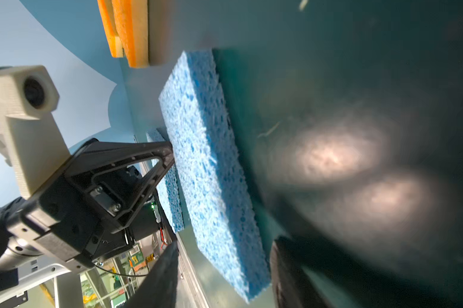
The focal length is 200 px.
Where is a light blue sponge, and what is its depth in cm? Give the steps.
Position in the image: (192, 102)
Edges: (180, 56), (243, 298)
Apparent size = √((243 - 180)² + (298 - 56)²) = 250 px
Physical size ≈ 11.9 cm
Distance = focal length × physical size / apparent size = 200 × 11.9 / 250 = 9.5 cm
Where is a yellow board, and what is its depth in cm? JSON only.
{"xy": [104, 10], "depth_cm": 36.1}
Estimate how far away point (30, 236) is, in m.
0.134
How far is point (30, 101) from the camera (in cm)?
13.6
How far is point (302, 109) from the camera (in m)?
0.065
